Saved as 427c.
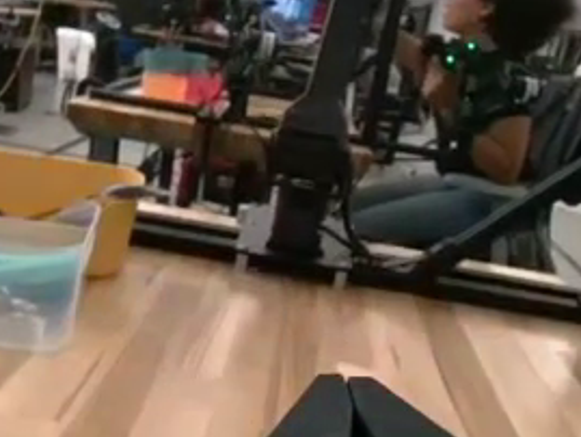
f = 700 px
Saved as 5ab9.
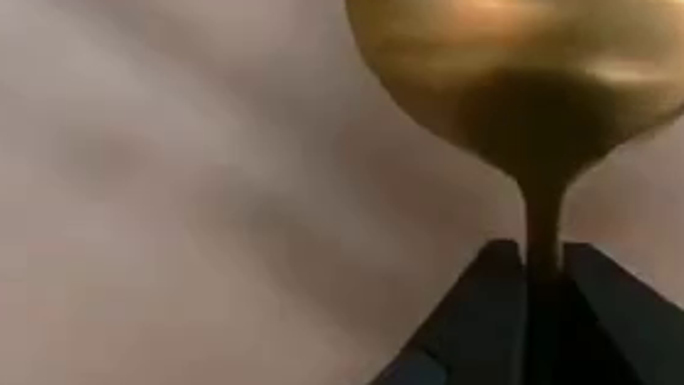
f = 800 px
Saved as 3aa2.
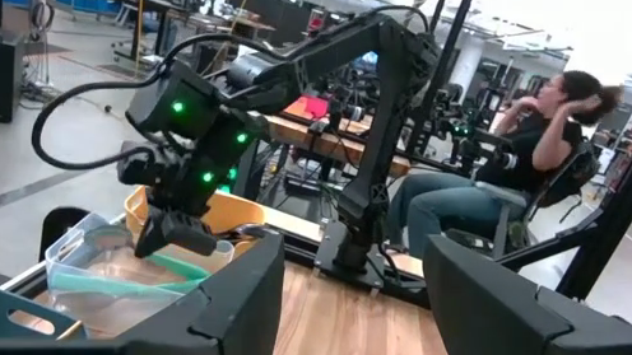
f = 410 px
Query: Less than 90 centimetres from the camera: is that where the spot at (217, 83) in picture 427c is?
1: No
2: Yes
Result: 1
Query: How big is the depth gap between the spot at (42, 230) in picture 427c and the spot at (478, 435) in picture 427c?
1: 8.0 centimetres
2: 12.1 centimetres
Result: 2
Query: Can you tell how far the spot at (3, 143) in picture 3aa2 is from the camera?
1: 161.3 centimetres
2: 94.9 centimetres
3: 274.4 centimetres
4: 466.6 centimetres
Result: 3
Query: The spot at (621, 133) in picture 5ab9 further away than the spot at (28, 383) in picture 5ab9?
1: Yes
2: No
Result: 2
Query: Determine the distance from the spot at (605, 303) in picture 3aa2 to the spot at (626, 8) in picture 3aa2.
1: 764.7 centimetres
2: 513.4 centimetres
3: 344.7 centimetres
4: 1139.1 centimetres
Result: 3
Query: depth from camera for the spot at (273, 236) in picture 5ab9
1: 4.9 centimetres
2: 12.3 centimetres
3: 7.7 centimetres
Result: 2
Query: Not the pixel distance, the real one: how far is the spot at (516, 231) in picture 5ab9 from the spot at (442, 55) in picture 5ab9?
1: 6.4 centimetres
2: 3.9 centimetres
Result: 2
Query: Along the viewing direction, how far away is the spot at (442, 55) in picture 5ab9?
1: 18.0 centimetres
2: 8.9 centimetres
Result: 2
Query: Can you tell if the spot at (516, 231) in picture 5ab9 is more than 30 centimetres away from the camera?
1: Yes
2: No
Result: 2
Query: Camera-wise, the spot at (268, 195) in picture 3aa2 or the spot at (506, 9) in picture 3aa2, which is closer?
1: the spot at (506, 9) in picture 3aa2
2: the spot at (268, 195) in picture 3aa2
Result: 2
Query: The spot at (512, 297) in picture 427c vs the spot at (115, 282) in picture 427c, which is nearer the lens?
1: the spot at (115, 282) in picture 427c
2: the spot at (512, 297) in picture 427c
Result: 1
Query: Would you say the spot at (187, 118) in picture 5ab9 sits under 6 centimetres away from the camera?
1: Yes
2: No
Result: 2
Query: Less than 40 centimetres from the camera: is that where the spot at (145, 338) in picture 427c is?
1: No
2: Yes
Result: 1
